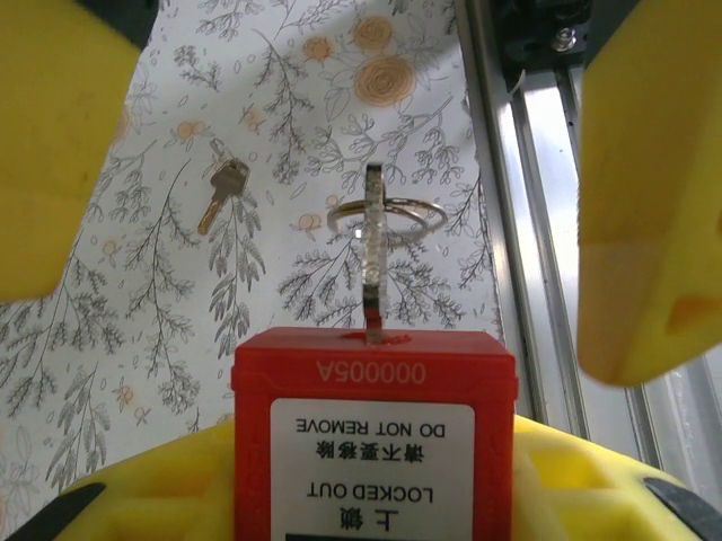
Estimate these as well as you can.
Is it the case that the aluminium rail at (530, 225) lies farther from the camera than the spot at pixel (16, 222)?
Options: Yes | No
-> Yes
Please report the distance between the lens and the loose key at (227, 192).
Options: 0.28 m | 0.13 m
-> 0.28 m
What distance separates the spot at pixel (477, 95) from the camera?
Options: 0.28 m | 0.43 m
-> 0.28 m
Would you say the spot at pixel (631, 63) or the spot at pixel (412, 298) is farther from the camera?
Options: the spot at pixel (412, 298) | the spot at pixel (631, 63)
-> the spot at pixel (412, 298)
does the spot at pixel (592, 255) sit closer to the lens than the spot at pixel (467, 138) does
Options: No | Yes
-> Yes
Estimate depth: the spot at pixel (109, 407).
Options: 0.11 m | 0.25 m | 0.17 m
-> 0.25 m
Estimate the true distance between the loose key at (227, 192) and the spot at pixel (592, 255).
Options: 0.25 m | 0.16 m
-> 0.25 m
